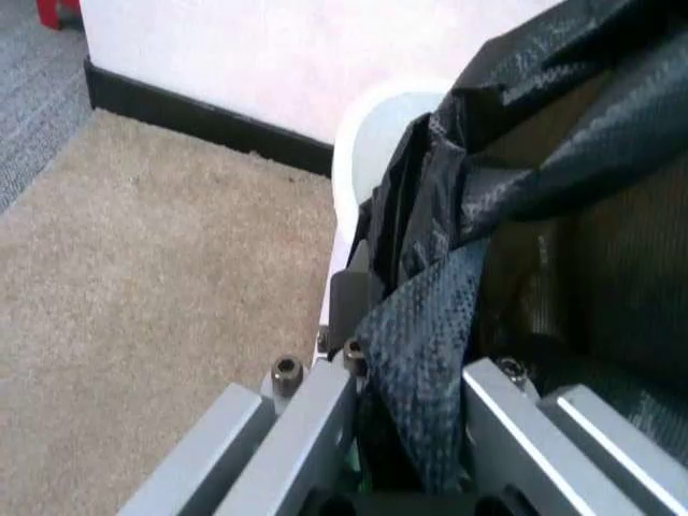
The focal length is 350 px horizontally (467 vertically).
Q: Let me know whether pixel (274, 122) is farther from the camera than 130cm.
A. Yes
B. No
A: B.
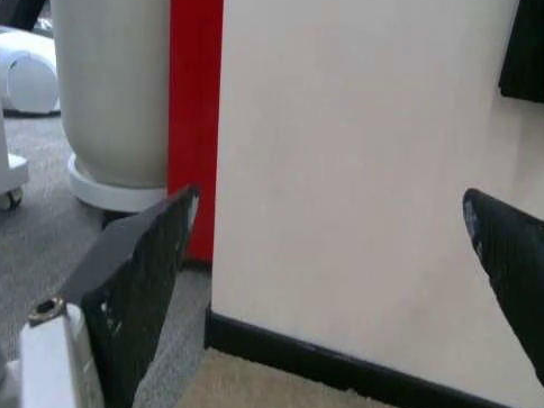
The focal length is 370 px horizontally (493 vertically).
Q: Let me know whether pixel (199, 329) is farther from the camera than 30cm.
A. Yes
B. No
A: A.
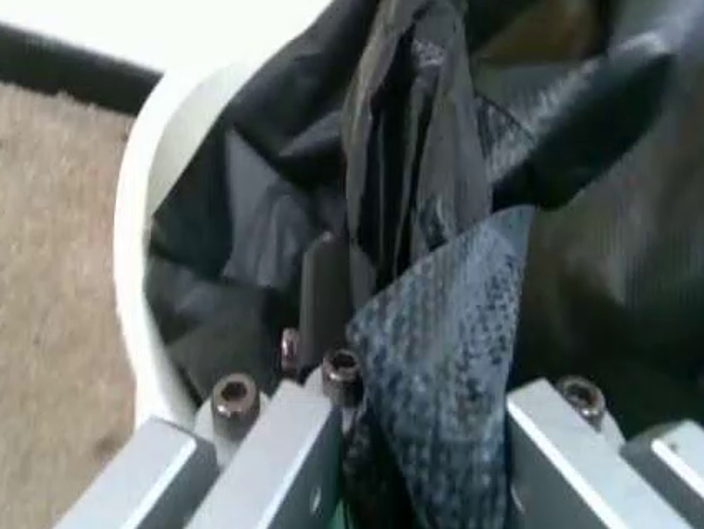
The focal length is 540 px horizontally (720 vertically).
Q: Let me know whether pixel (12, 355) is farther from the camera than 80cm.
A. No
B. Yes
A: A.
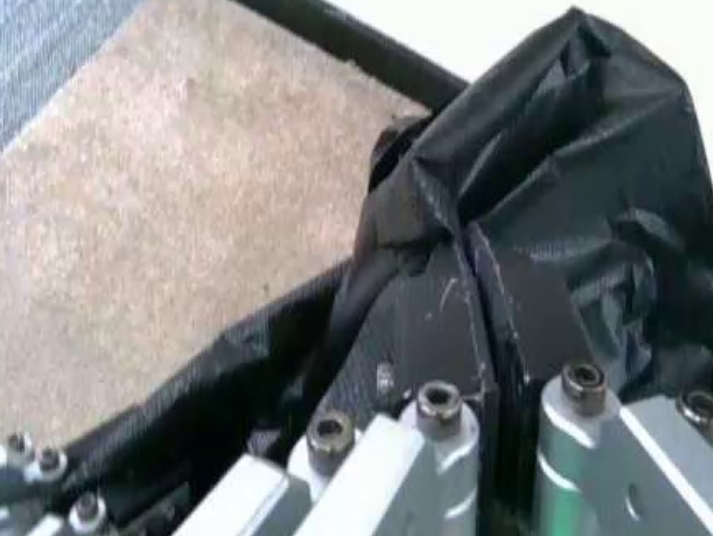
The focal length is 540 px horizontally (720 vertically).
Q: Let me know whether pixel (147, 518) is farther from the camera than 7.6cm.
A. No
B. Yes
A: B.
